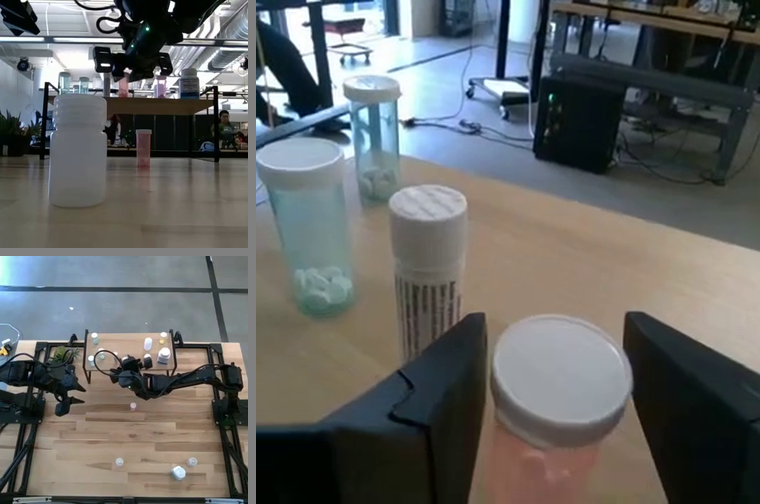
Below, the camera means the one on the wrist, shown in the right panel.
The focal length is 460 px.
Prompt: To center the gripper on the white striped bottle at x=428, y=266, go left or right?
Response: Pretty sure it's left.

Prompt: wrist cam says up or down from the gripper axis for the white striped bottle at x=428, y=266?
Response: I'd say up.

